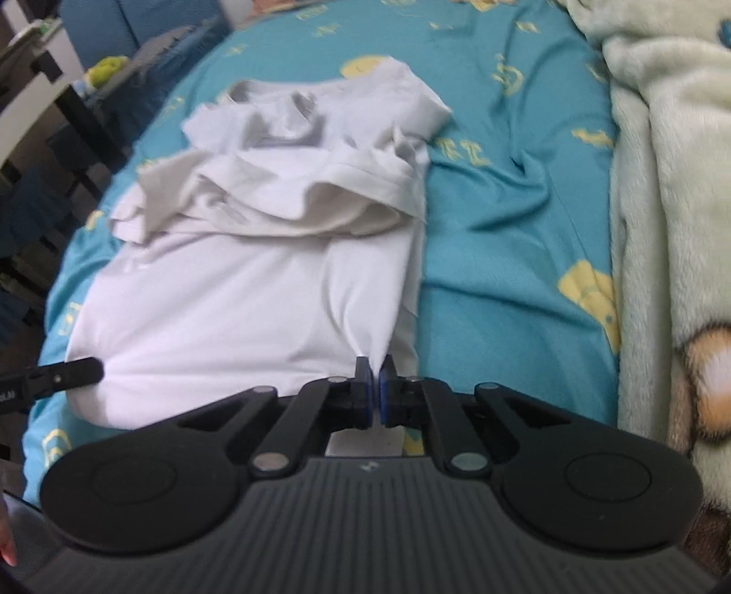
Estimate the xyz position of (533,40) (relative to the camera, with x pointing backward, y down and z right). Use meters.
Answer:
(-0.395, -0.392, 0.262)

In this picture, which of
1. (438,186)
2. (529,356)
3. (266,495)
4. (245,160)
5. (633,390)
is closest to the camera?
(266,495)

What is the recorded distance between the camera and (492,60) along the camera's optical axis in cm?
37.8

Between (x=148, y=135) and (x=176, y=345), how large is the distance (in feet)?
1.546

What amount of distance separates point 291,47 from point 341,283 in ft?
1.728

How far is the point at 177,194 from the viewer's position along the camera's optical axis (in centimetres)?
21.5

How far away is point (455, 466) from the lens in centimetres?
5.4

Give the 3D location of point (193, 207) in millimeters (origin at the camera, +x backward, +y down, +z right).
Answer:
(-216, -55, -127)

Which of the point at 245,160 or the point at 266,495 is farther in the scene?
the point at 245,160

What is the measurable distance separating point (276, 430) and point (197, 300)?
0.139 m

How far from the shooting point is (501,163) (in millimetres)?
274

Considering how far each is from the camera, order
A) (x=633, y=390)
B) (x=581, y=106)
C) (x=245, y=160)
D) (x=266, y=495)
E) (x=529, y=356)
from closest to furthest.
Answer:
(x=266, y=495), (x=633, y=390), (x=529, y=356), (x=245, y=160), (x=581, y=106)

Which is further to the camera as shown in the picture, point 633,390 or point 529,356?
point 529,356

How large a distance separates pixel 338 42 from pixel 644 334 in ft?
1.809

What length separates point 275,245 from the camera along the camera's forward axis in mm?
186

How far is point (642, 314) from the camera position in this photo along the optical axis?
143 millimetres

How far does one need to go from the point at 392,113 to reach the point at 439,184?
0.072m

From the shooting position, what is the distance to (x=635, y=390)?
13.7 cm

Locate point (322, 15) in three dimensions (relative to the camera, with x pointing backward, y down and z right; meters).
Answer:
(-0.555, -0.574, -0.103)

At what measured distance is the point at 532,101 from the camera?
0.326m

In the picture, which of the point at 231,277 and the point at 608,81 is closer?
the point at 231,277

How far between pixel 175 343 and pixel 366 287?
113mm

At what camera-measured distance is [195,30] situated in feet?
2.539
